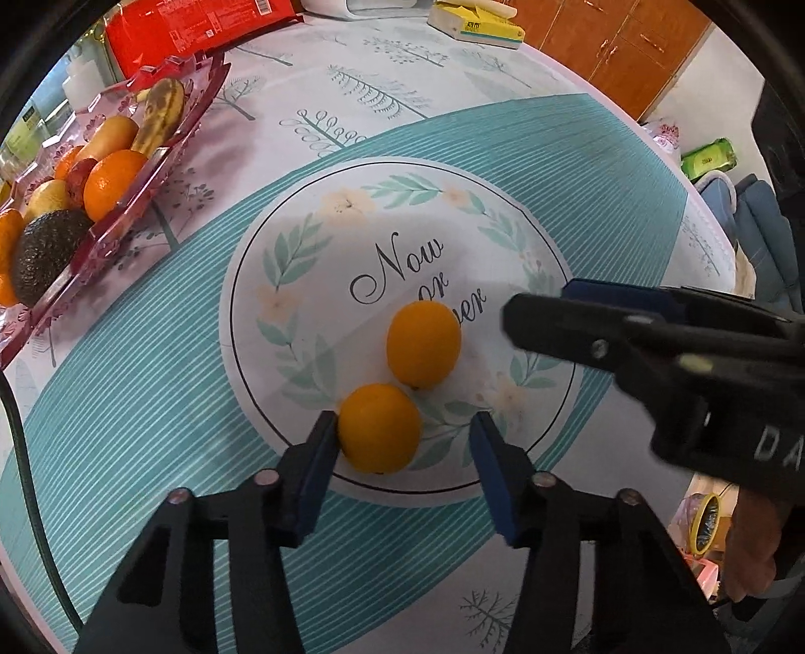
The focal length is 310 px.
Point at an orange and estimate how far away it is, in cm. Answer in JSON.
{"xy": [423, 339], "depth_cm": 12.0}
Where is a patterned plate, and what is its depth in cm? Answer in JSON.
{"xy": [367, 237], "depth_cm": 16.0}
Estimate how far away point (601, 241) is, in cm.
19.1
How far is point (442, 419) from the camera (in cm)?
13.7
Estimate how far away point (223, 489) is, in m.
0.113
